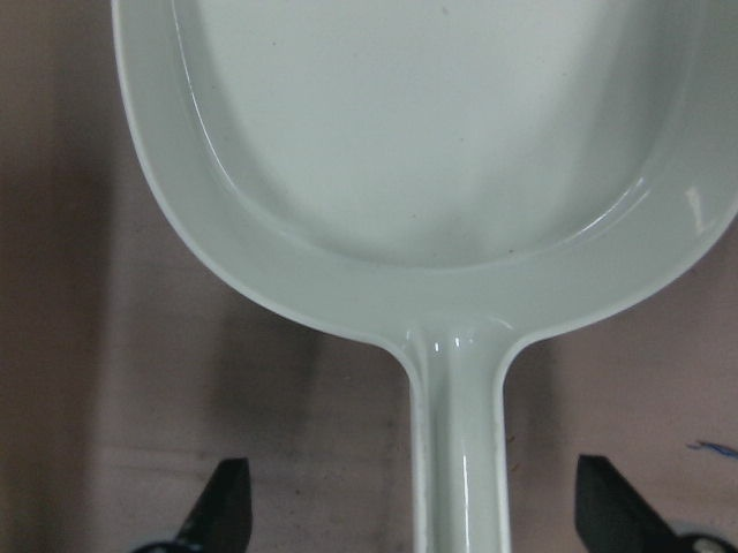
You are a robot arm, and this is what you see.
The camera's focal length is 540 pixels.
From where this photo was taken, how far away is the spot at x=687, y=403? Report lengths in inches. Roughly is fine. around 9 inches
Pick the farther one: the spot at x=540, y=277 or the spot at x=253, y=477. the spot at x=253, y=477
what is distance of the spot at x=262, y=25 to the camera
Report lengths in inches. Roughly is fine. around 9 inches
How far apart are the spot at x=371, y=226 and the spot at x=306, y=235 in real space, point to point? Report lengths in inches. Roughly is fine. around 1 inch
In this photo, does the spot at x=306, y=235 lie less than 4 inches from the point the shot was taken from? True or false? false
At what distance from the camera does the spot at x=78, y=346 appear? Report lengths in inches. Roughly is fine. around 10 inches
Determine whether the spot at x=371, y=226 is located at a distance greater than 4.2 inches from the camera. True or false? true
